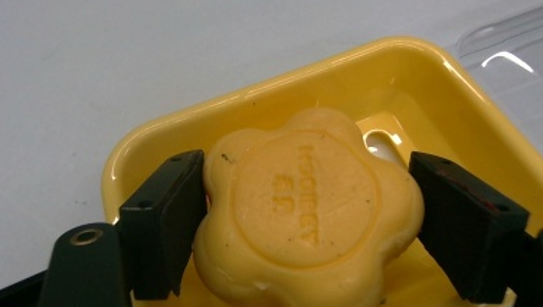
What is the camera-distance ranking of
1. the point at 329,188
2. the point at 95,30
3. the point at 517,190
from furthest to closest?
the point at 95,30, the point at 517,190, the point at 329,188

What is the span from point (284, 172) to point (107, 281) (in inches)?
1.57

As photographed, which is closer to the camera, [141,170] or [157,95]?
[141,170]

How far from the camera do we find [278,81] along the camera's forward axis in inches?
4.34

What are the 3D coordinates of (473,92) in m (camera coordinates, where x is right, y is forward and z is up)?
(0.069, 0.105, 0.021)

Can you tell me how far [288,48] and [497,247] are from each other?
5.21 inches

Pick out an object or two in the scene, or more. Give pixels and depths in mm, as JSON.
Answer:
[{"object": "soap", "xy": [306, 215], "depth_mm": 66}, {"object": "yellow dish", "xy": [164, 136], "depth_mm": 107}]

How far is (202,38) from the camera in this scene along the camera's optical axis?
17.3 centimetres

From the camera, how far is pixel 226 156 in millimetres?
76

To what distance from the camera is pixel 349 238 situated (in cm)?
6.4

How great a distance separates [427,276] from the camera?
10.4 centimetres

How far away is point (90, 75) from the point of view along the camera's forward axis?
0.165 metres

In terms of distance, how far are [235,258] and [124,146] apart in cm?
5.5

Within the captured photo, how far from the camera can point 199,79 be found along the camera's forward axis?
6.30 inches

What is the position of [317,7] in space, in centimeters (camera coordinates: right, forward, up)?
(2.6, 17.9, 8.3)

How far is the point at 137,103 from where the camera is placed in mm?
156

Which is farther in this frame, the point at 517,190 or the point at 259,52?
the point at 259,52
